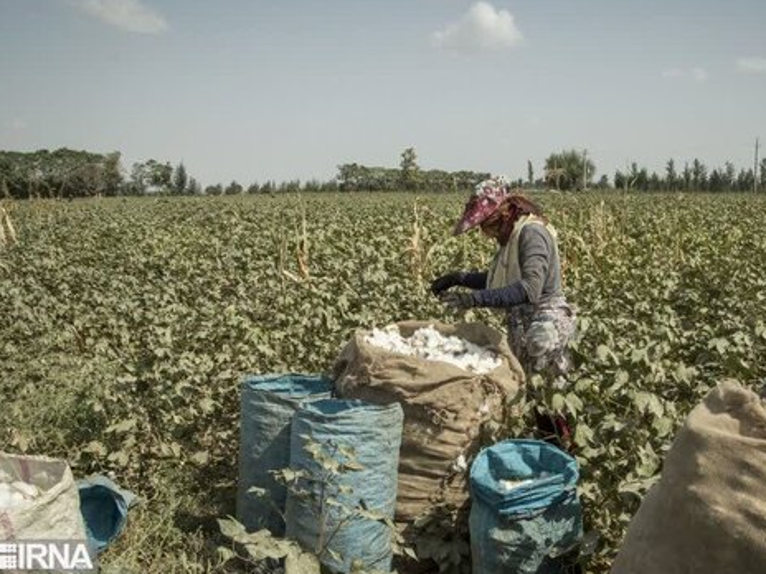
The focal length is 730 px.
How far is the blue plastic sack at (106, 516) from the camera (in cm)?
326.4
